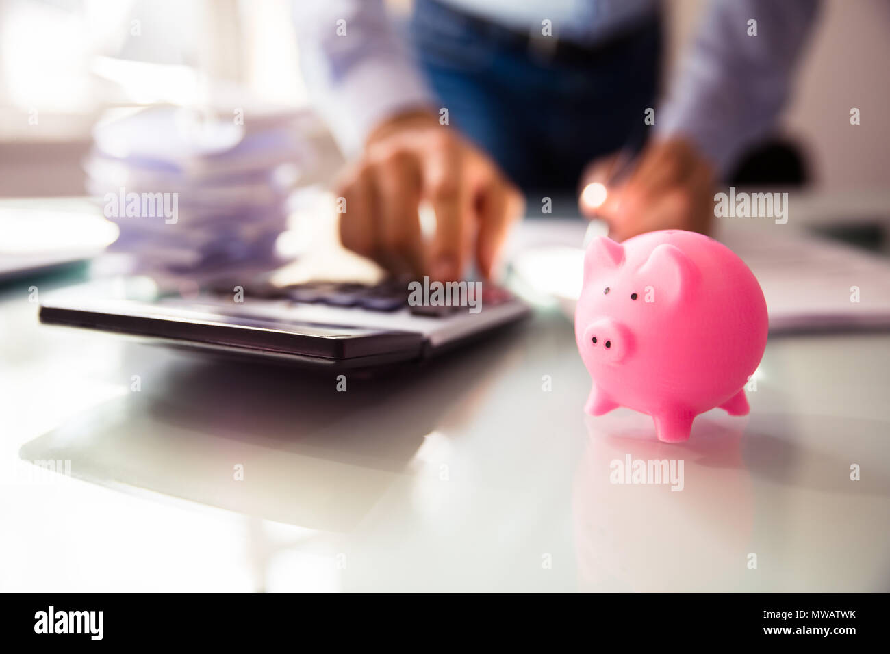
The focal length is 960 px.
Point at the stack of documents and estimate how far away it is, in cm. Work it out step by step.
Pixel: (195, 184)
Edge pixels: (88, 184), (293, 184)
Span in pixels = 293 − 88 = 205 px
Physical span ≈ 14.3 cm
Distance from the camera = focal length × physical span ÷ span in pixels = 960 × 14.3 ÷ 205 = 67.0 cm
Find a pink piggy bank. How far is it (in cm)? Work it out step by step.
Pixel: (669, 328)
Edge pixels: (635, 237), (687, 438)
Span in pixels = √((687 − 635)² + (438 − 237)²) = 208 px
Physical span ≈ 8.9 cm
Distance from the camera = focal length × physical span ÷ span in pixels = 960 × 8.9 ÷ 208 = 41.1 cm
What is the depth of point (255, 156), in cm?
68.7
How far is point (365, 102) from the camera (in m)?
0.838
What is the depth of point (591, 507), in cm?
37.6
